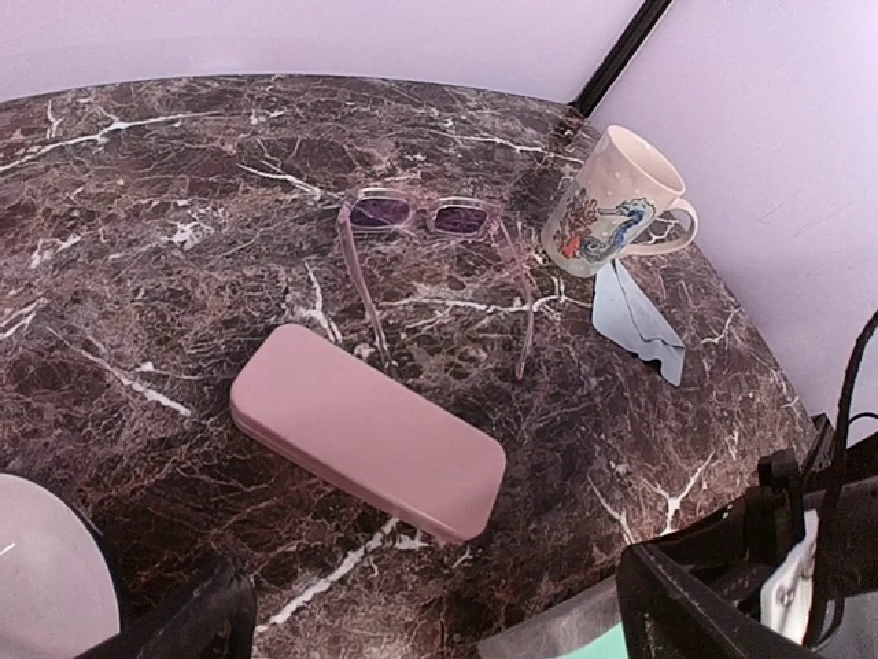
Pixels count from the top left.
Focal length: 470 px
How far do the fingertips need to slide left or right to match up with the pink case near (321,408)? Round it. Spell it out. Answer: Left: six centimetres
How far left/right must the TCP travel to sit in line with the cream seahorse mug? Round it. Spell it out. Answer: Right: seventeen centimetres
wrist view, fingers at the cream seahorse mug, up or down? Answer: Up
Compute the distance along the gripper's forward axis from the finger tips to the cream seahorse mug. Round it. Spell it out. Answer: Thirty-three centimetres
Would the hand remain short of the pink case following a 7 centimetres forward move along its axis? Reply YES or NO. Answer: YES
